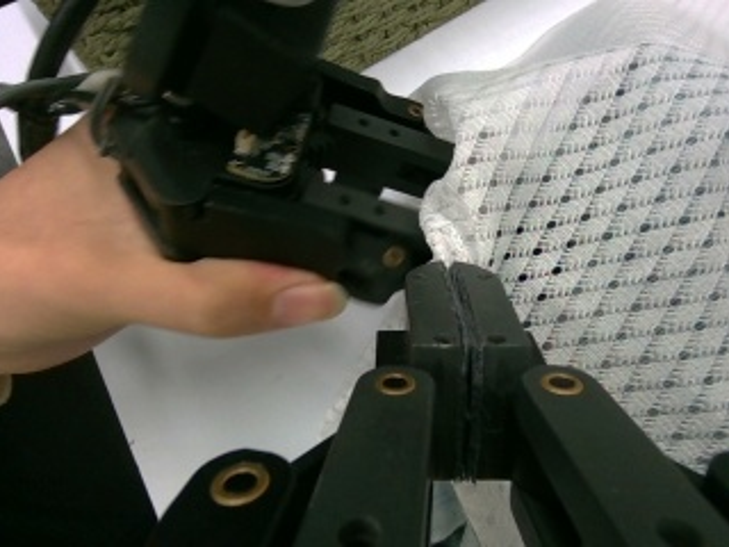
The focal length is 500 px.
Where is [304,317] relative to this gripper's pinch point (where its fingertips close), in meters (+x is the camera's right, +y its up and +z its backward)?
(-0.034, -0.005, -0.022)

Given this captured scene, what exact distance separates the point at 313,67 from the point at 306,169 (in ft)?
0.12

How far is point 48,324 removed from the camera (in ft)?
0.49

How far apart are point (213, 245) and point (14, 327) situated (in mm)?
69

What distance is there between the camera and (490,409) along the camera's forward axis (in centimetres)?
7.7

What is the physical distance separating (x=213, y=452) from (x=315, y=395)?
0.05 metres

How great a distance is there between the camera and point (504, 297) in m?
0.09

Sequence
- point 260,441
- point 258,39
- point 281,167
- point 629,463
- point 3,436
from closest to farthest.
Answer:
1. point 629,463
2. point 258,39
3. point 281,167
4. point 260,441
5. point 3,436

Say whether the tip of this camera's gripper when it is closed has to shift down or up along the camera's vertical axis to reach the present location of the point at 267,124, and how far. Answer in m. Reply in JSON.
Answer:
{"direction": "up", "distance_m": 0.041}

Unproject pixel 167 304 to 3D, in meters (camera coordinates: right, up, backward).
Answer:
(-0.050, -0.008, -0.131)

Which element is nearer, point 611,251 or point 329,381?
point 611,251

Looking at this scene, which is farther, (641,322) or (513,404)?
(641,322)

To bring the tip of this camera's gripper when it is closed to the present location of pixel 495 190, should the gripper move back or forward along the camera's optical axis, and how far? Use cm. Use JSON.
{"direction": "forward", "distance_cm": 2.3}

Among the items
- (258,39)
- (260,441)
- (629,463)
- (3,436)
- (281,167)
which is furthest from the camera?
(3,436)

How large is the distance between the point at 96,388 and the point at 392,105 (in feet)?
0.70

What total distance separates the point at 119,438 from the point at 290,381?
0.302 ft

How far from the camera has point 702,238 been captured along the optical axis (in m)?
0.13

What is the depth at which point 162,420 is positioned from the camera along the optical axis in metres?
0.24

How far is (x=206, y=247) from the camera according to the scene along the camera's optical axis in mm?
130

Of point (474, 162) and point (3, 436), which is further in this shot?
point (3, 436)

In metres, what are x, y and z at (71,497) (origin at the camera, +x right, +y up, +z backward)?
(-0.136, -0.105, -0.242)

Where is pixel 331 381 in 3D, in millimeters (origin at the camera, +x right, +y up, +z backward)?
(-15, -50, -231)

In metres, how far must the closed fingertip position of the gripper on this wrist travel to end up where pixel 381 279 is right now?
0.03

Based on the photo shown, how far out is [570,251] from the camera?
0.427ft

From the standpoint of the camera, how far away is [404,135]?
157 millimetres

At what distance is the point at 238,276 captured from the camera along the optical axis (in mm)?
129

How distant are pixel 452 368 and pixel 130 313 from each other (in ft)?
0.32
